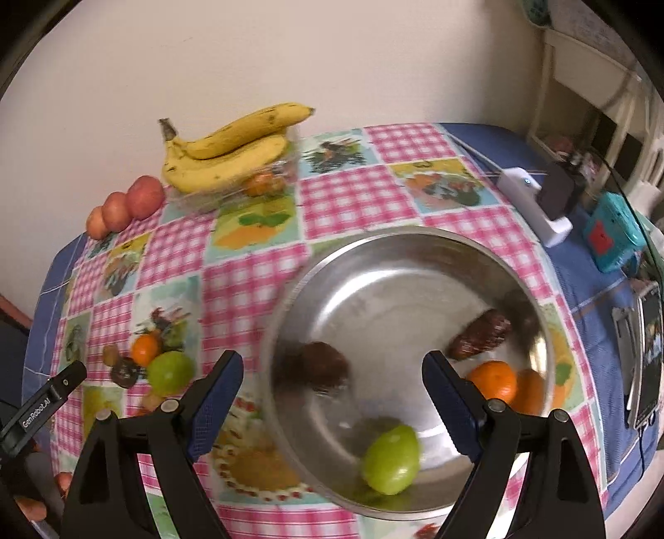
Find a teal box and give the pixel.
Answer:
(614, 232)

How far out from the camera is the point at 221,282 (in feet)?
0.832

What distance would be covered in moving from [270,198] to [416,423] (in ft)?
0.983

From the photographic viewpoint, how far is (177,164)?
0.260 meters

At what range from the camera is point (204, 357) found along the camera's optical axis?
21.9 centimetres

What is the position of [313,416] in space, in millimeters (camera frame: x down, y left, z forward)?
(101, 13, 177)

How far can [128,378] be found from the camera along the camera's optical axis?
0.634ft

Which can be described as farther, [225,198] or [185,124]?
[185,124]

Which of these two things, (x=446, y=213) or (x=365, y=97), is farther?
(x=365, y=97)

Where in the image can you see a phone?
[643, 353]

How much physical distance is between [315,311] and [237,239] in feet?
0.449

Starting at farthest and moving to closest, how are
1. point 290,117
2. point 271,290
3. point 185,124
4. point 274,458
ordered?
point 185,124 > point 290,117 > point 271,290 > point 274,458

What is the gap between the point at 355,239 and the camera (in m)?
0.218

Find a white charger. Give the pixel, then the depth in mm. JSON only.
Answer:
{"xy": [535, 205], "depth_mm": 222}

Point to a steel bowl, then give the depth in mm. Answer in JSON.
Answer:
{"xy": [399, 257], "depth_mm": 224}

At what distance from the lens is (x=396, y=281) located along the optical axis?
22.6 cm

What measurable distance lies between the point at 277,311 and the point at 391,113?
15.42 inches

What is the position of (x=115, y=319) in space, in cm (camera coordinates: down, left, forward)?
(4.8, 30.1, 25.8)

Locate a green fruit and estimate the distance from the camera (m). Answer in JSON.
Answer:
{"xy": [390, 458], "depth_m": 0.132}

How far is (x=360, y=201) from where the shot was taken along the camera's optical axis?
0.914 ft

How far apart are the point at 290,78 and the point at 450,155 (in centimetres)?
27.5

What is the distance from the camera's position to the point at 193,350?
224 millimetres
